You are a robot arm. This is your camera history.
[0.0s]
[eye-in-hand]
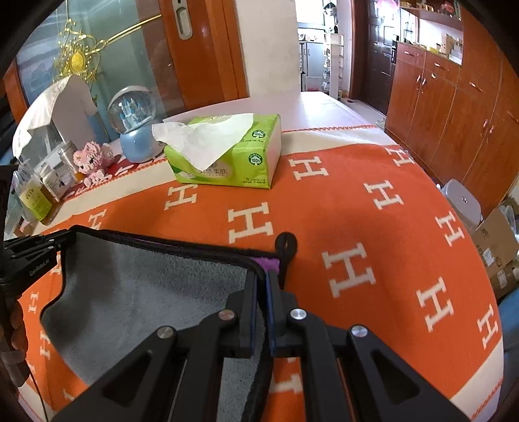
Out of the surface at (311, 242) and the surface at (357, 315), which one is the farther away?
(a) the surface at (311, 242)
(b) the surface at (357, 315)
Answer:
(a)
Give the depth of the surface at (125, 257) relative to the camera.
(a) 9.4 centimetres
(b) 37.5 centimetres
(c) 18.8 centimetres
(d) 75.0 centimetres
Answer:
(c)
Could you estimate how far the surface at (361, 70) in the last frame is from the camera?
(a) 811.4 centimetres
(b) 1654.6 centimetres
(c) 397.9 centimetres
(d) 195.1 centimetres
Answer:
(d)
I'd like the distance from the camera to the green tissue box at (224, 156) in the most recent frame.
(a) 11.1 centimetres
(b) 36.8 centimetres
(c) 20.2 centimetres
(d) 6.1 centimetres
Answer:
(c)
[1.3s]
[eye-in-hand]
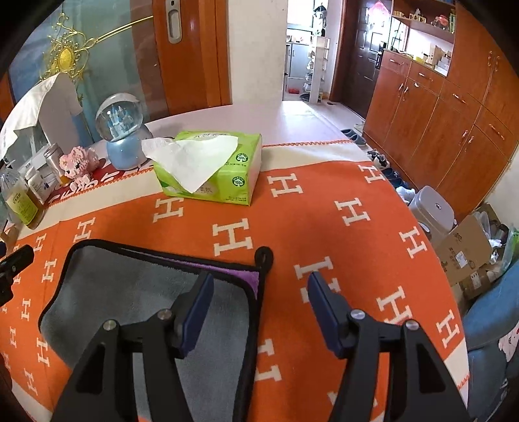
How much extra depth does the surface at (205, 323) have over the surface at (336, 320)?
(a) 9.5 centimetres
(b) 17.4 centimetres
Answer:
(a)
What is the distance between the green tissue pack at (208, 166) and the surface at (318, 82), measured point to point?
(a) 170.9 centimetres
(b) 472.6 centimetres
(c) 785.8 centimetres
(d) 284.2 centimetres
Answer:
(d)
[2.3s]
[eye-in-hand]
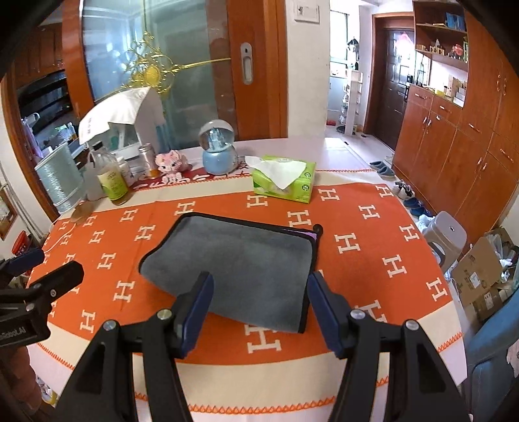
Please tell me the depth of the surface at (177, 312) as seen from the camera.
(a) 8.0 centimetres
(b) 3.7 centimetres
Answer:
(a)
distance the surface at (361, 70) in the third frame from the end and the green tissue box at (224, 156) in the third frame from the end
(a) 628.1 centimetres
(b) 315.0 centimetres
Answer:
(b)
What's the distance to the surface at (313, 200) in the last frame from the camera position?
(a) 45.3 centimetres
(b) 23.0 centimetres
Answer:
(a)
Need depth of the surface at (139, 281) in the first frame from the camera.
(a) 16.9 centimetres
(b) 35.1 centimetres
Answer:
(a)
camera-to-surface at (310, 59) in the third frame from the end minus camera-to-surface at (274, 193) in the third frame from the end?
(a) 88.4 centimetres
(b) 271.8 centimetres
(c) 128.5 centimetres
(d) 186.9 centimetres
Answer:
(d)
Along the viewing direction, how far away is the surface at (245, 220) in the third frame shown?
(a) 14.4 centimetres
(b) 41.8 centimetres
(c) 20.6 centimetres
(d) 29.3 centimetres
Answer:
(b)
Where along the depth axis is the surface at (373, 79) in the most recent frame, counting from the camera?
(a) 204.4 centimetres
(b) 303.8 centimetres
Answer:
(a)
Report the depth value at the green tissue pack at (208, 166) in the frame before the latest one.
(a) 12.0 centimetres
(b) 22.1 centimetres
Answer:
(b)
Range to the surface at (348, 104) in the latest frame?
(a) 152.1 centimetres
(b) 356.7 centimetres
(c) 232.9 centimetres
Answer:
(c)
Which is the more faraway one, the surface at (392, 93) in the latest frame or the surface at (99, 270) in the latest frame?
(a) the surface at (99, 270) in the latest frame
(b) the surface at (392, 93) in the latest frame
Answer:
(b)
